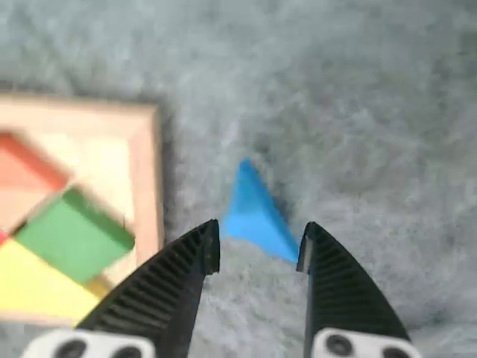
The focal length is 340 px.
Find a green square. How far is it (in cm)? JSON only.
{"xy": [73, 235], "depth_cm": 13.9}
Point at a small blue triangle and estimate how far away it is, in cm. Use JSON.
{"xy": [254, 220], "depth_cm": 13.2}
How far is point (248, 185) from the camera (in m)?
0.130
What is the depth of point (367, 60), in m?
0.112
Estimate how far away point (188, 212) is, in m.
0.145
